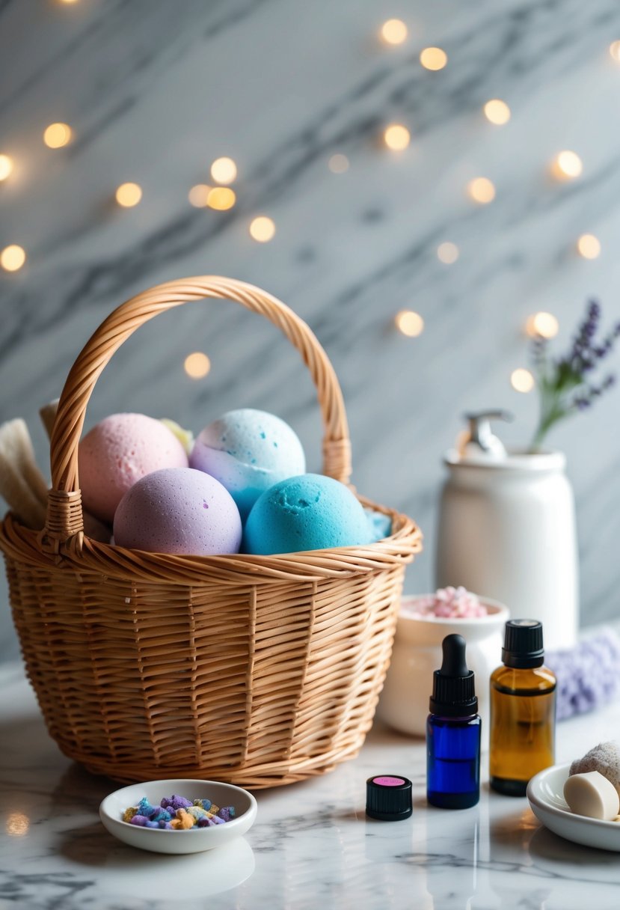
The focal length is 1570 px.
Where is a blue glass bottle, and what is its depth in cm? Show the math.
Pixel: (454, 732)
Edges: (452, 808), (454, 635)
Size in pixels = √((454 − 452)² + (808 − 635)²) = 173 px
True size ≈ 8.8 cm
Depth = focal length × true size ÷ size in pixels = 1570 × 8.8 ÷ 173 = 79.9 cm
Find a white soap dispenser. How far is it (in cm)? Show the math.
Pixel: (510, 529)
Edges: (467, 414), (557, 647)
Size in pixels = √((557 − 467)² + (647 − 414)²) = 250 px
True size ≈ 15.9 cm
Depth = focal length × true size ÷ size in pixels = 1570 × 15.9 ÷ 250 = 99.9 cm
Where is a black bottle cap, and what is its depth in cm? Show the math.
Pixel: (454, 682)
Edges: (454, 635), (454, 716)
Size in pixels = 716 − 635 = 81 px
True size ≈ 4.1 cm
Depth = focal length × true size ÷ size in pixels = 1570 × 4.1 ÷ 81 = 79.5 cm
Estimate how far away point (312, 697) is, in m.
0.811
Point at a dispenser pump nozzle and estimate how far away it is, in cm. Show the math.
Pixel: (483, 435)
Edges: (469, 457), (496, 408)
Size in pixels = √((496 − 469)² + (457 − 408)²) = 56 px
True size ≈ 3.6 cm
Depth = focal length × true size ÷ size in pixels = 1570 × 3.6 ÷ 56 = 100.9 cm
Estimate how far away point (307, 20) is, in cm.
106.2
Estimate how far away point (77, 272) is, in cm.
101.3
